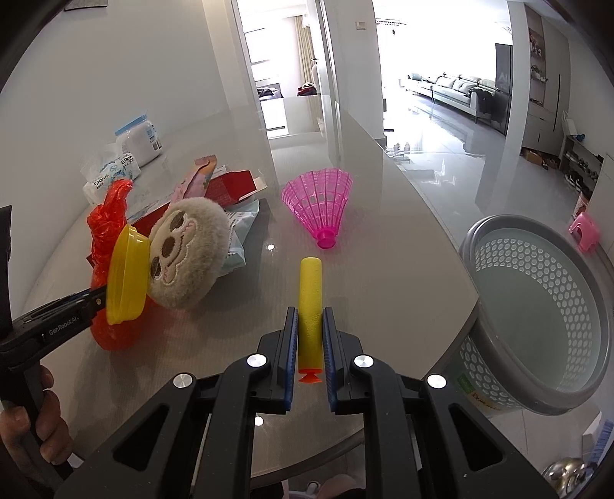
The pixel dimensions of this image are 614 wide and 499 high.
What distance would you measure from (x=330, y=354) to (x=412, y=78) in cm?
699.2

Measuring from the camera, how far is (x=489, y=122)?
8.893 ft

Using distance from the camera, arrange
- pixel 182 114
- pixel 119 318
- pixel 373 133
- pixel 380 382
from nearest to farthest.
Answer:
pixel 380 382
pixel 119 318
pixel 182 114
pixel 373 133

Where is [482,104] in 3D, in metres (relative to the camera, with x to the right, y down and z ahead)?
(3.012, -2.728, 2.538)

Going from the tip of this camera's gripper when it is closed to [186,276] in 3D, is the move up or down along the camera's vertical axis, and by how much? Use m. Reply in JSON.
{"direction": "up", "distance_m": 0.028}

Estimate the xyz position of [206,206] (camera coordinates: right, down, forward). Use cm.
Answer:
(-6.4, -3.4, 13.3)

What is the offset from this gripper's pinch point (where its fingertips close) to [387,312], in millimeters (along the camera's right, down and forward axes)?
(53, -1, 26)

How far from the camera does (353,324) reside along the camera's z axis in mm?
153

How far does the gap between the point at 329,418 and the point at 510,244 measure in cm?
33.7

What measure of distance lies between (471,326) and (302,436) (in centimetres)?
13.7

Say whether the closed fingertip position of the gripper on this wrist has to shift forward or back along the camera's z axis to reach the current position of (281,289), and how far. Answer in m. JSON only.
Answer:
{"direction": "forward", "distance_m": 0.054}

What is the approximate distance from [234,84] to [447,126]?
2.997 metres

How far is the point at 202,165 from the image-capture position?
19.2 centimetres

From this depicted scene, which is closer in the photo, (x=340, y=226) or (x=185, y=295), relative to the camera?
(x=185, y=295)

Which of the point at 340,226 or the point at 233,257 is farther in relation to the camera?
the point at 340,226

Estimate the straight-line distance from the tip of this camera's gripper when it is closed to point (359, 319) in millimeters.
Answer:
42

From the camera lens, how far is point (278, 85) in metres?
4.409

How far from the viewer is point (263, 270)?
0.200 meters

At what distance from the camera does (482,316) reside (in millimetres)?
146

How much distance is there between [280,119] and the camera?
58.0cm

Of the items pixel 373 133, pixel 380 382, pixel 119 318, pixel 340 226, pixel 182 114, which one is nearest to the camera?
pixel 380 382

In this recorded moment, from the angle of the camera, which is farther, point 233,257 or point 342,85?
point 342,85

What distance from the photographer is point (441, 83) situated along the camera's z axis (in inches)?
145.64

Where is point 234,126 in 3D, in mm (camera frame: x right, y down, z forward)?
(-238, -429, 633)

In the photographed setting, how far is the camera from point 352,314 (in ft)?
0.521

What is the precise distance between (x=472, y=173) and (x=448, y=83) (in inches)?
159.84
